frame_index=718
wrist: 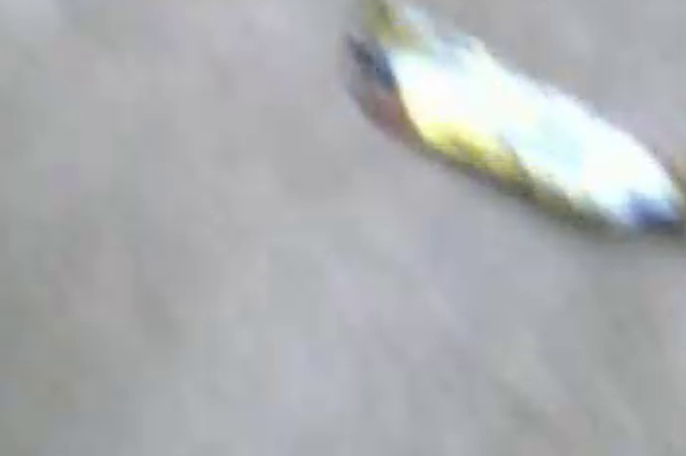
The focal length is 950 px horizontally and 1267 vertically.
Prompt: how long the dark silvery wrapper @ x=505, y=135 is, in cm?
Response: Lengthwise, the dark silvery wrapper @ x=505, y=135 comes in at around 19.6 centimetres.

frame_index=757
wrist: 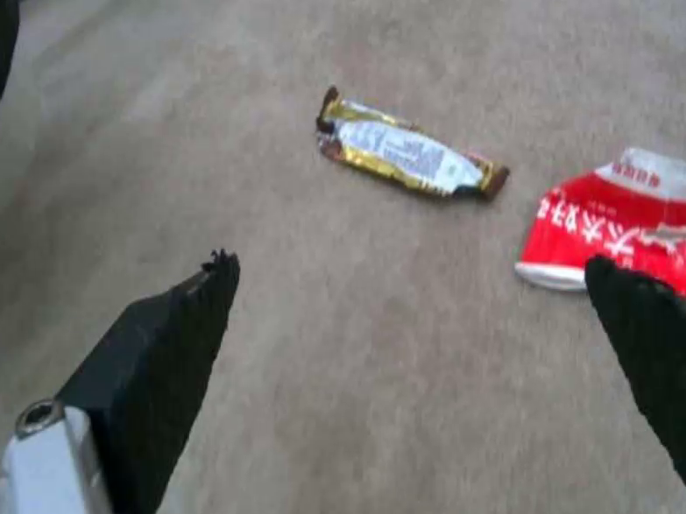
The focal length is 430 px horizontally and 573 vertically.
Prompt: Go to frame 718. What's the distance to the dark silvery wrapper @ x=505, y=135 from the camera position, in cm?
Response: The camera sees the dark silvery wrapper @ x=505, y=135 at a depth of 48.2 centimetres.

